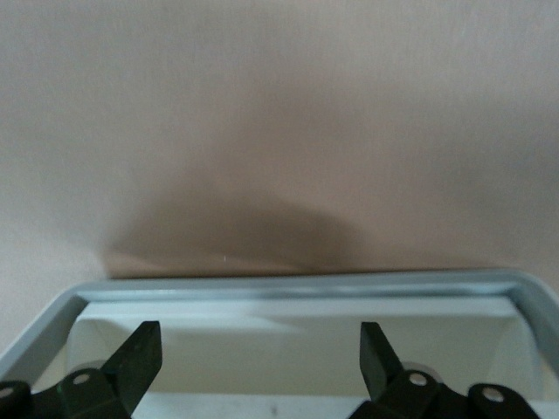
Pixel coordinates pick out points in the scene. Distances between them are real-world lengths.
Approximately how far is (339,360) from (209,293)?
87 millimetres

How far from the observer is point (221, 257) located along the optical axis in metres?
0.208

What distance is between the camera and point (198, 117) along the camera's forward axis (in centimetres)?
16.5

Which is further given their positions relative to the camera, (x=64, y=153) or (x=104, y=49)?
(x=64, y=153)

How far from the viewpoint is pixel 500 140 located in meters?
0.154

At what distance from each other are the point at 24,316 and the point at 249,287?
0.195m

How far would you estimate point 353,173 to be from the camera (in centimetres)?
17.0

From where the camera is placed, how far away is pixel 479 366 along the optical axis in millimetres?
193

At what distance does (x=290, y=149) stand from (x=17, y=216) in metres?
0.178

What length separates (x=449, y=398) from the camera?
0.334ft

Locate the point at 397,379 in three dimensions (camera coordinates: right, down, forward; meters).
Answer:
(0.037, 0.053, 0.108)

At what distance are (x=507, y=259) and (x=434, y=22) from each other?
0.429 feet

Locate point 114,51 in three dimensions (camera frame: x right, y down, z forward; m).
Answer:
(-0.077, -0.074, 0.154)

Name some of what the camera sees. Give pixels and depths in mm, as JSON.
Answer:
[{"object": "pulled-out white drawer", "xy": [296, 287], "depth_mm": 194}]

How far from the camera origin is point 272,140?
167 mm

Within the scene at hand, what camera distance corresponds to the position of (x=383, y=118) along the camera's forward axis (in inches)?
6.11

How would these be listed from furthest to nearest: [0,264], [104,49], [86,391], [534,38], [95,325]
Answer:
[0,264] > [95,325] > [104,49] > [534,38] > [86,391]
